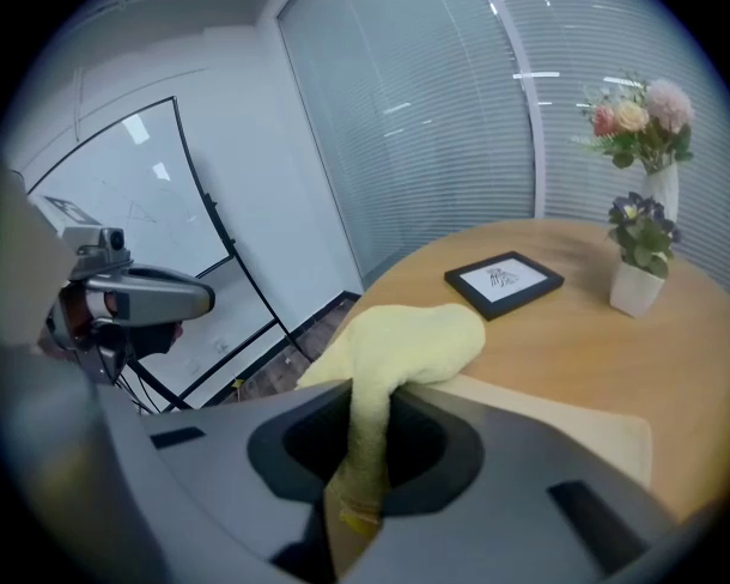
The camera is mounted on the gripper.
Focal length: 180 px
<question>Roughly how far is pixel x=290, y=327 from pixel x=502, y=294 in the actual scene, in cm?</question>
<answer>142.4 cm</answer>
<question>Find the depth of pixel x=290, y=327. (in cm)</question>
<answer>136.4 cm</answer>
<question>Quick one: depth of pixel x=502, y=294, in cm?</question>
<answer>19.5 cm</answer>
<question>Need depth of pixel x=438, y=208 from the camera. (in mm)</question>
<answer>696 mm</answer>
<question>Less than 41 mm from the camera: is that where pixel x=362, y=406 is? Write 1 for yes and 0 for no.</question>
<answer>0</answer>
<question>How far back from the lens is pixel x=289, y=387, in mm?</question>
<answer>1040 mm</answer>
